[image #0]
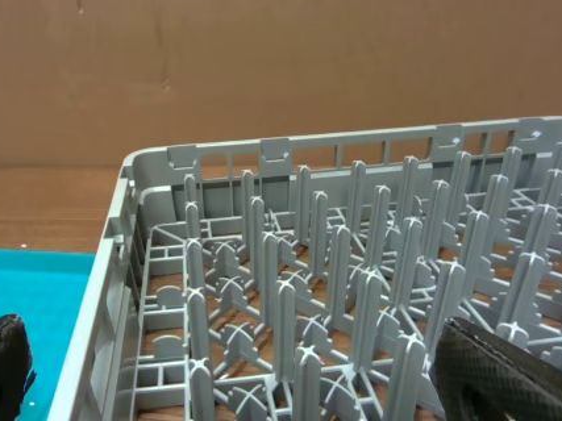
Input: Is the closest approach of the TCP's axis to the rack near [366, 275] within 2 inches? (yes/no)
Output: no
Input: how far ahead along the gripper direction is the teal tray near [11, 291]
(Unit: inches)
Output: approximately 10 inches
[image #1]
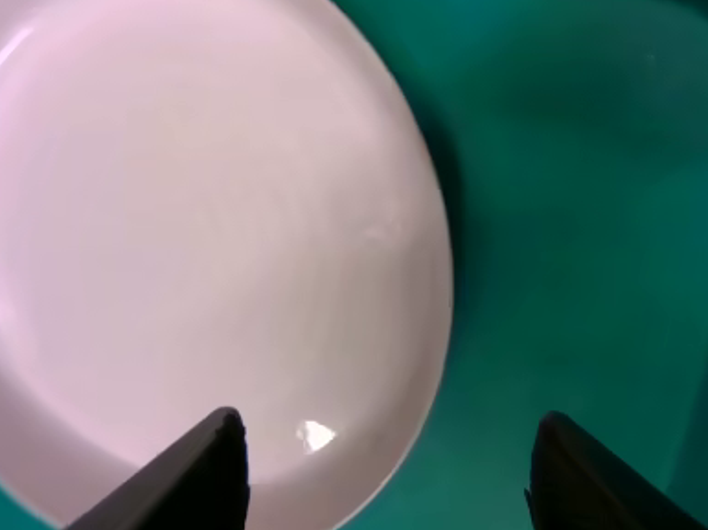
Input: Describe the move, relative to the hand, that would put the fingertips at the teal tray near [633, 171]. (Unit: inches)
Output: right by 2 inches, up by 1 inch, forward by 3 inches
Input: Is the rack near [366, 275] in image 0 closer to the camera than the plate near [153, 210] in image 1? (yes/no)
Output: no
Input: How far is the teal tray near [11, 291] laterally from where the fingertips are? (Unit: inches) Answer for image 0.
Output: left by 8 inches
